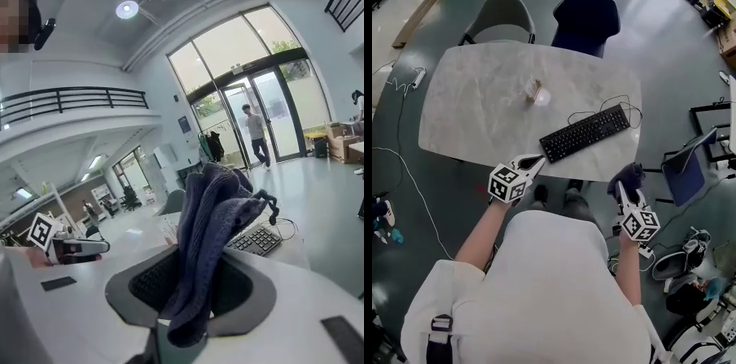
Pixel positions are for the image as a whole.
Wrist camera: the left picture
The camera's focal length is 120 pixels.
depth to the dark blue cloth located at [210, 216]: 0.09 m
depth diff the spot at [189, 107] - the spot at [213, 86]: 0.47 m
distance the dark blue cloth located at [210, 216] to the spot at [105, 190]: 6.36 m
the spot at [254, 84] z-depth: 2.27 m
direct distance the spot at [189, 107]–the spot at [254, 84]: 1.86 m
